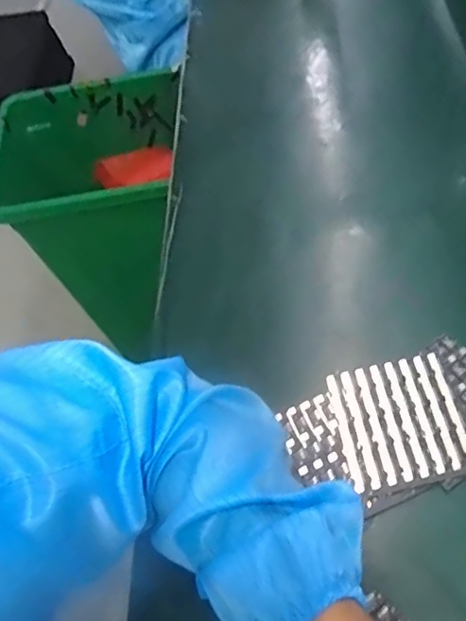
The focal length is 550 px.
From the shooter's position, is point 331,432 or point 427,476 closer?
point 427,476

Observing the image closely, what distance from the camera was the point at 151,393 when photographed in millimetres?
332

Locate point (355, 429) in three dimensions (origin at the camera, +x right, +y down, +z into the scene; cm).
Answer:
(9.4, 9.2, 40.0)

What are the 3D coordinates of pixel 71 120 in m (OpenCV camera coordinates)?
(-0.267, -0.317, 1.064)

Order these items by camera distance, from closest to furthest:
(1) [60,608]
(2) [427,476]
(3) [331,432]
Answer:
(1) [60,608], (2) [427,476], (3) [331,432]

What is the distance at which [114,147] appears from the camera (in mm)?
1103

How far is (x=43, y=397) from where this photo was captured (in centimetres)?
31.1

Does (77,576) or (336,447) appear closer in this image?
(77,576)

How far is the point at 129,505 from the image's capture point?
1.060 ft

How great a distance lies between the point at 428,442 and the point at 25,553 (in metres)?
0.268

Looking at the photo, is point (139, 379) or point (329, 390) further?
point (329, 390)

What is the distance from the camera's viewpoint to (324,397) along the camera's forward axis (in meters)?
0.425

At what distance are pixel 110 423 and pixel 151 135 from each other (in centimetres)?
84.0

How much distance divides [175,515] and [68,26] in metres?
1.958

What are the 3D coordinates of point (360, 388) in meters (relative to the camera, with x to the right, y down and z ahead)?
(0.102, 0.064, 0.419)

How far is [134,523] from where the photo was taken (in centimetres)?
31.9

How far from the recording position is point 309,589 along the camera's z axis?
25.5 centimetres

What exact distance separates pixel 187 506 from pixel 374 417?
6.74 inches

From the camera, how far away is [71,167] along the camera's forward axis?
1110mm

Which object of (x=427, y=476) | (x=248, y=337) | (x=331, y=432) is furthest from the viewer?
(x=248, y=337)

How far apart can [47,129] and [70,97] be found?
6.8 centimetres

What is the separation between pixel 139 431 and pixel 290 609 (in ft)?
0.441

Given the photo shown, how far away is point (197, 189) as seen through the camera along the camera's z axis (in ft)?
2.027
